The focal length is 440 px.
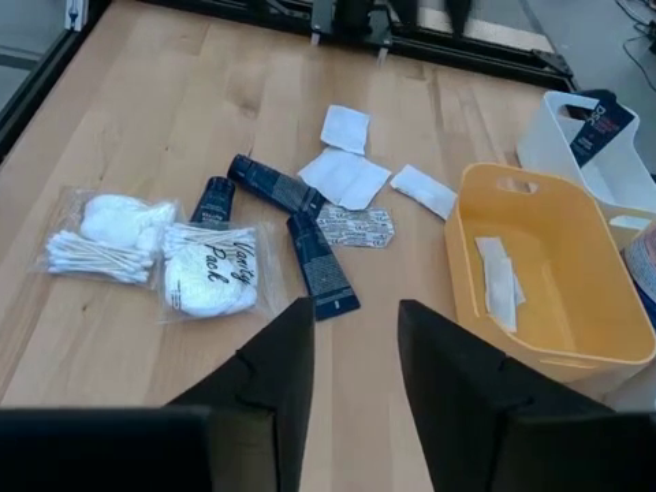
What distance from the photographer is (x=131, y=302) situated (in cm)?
36.2

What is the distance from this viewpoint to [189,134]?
19.44 inches

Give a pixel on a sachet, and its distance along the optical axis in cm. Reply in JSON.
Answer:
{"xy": [500, 279], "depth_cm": 45.7}

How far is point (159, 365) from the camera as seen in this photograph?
338 millimetres

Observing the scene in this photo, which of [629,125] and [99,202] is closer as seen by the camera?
[99,202]

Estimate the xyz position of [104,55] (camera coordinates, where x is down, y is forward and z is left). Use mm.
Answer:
(-240, 547, 281)

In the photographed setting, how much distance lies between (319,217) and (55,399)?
27.5cm

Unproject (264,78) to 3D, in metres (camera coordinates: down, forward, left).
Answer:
(-0.223, 0.588, 0.085)

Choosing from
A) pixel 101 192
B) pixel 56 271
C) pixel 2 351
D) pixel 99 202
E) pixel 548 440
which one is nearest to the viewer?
pixel 548 440

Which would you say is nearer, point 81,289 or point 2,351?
point 2,351

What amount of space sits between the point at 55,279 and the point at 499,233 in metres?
0.44

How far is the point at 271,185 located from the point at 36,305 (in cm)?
23.0

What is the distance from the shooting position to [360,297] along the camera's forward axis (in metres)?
0.42

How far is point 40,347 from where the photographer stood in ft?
1.07

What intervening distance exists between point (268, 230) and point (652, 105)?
3.12 m

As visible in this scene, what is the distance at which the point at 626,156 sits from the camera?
1.891ft

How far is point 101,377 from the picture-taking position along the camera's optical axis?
32.4cm

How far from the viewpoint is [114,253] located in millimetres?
365
